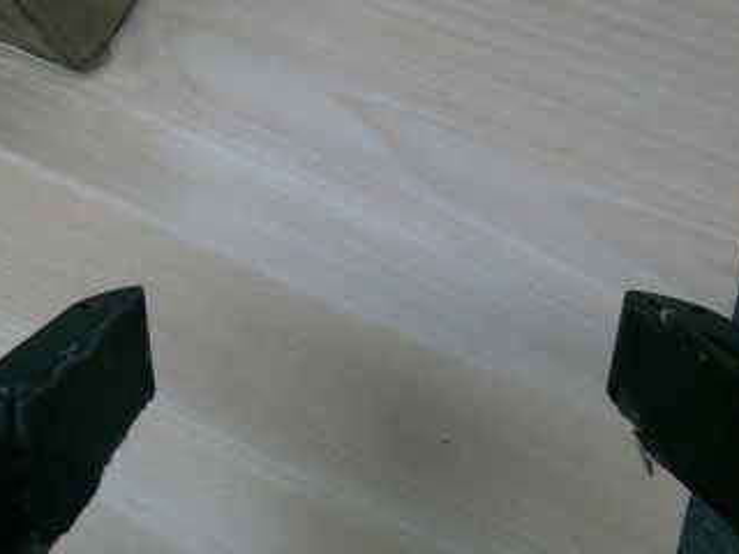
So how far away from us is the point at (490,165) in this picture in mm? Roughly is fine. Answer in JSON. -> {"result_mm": 175}
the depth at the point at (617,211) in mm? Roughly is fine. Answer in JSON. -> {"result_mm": 173}
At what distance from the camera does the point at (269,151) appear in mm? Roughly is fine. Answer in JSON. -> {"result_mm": 171}
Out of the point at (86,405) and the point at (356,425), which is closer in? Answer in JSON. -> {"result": "point at (86,405)"}
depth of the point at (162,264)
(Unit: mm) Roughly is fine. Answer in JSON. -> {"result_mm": 158}
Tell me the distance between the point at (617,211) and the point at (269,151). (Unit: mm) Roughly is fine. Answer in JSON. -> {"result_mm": 119}
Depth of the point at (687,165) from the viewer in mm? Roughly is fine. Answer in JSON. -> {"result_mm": 179}
